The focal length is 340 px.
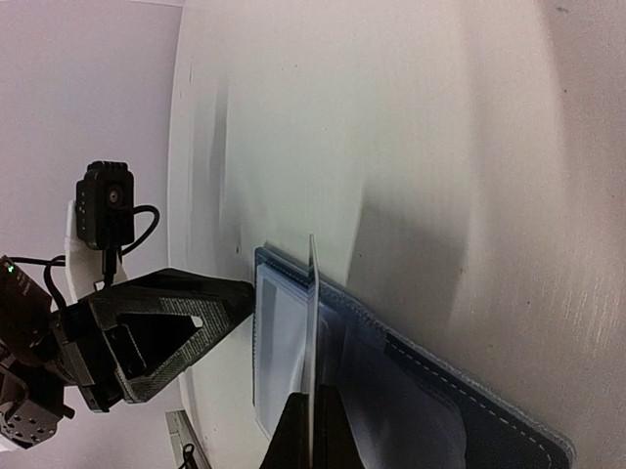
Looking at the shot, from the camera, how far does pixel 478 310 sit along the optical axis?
0.071m

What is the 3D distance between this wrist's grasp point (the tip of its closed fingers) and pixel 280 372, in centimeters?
7.1

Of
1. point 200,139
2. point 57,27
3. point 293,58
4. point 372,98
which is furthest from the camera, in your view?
point 57,27

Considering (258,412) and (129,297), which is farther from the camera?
(258,412)

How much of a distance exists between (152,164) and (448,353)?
53.6 centimetres

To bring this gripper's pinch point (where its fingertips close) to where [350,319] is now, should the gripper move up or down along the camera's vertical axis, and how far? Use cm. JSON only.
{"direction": "up", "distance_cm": 2.3}

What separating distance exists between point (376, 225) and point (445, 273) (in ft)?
0.095

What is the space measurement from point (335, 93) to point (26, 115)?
555 mm

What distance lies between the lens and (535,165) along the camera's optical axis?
0.188 ft

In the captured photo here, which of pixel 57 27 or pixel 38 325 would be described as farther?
pixel 57 27

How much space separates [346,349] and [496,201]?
0.241ft

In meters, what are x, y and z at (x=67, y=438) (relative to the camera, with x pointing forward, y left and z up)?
(0.445, 0.454, -0.386)

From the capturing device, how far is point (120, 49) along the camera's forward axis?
457 mm

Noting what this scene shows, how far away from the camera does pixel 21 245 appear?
0.402 m

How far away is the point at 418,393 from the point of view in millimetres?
86

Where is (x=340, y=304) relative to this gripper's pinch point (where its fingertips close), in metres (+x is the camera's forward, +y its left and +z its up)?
(0.024, -0.013, 0.028)

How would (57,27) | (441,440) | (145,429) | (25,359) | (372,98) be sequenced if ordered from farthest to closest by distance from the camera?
(145,429) → (57,27) → (25,359) → (372,98) → (441,440)

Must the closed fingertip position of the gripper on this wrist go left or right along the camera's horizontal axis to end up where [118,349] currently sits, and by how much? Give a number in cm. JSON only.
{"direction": "left", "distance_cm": 10.1}

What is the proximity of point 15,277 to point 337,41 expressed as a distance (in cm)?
25.0

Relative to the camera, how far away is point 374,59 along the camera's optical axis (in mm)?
97

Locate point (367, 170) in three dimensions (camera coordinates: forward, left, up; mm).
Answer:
(104, -19, 20)

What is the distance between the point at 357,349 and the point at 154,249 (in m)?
0.480

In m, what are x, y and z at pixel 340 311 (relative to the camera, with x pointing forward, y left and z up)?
(0.118, -0.012, -0.027)

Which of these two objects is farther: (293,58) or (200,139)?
(200,139)

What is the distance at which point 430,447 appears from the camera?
81 mm

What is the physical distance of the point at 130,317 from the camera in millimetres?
163

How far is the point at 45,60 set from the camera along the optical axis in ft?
1.285
